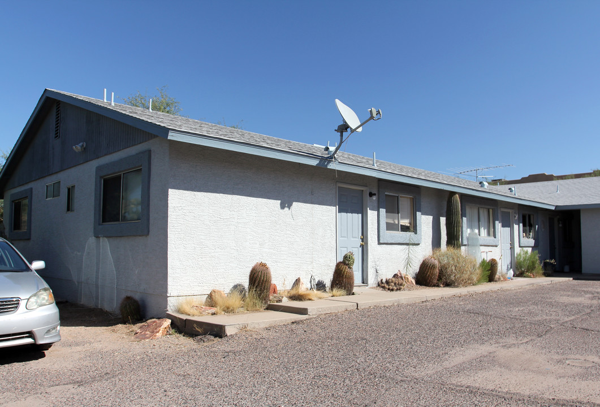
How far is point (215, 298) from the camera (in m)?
7.789
